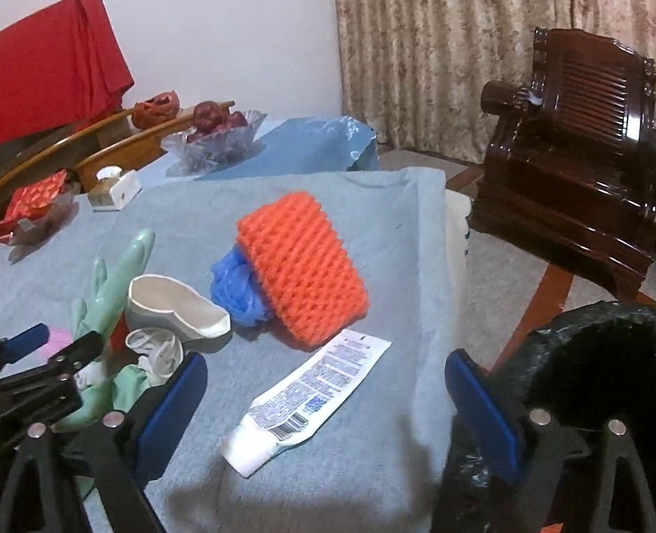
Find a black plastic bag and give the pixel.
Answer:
(631, 377)

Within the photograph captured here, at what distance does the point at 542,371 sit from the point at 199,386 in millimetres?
196

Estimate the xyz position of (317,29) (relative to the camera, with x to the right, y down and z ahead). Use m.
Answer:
(-0.080, -1.818, 1.894)

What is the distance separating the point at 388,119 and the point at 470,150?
679mm

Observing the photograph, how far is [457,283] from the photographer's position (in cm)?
29.3

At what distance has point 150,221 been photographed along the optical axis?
463 millimetres

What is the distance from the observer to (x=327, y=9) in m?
1.850

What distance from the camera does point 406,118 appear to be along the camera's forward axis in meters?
2.057

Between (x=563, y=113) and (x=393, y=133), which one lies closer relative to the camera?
(x=563, y=113)

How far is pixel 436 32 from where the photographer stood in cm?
152.7

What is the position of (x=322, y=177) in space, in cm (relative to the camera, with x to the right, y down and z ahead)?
(-0.7, -13.1, 44.9)

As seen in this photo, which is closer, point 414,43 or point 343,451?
point 343,451

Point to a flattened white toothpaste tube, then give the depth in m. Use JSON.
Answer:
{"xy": [311, 392], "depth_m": 0.196}

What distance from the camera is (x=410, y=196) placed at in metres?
0.351

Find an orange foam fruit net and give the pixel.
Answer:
(301, 270)

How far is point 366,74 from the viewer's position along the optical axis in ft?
6.802

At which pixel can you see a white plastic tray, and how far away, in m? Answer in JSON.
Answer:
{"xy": [174, 306], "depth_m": 0.200}

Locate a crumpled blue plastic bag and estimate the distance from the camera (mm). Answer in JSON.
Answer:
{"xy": [235, 290], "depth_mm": 240}

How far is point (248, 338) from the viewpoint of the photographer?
24.7 centimetres

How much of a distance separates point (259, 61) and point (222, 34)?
1.116 ft

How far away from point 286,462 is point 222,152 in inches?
24.43

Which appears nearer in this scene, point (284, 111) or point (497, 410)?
point (497, 410)
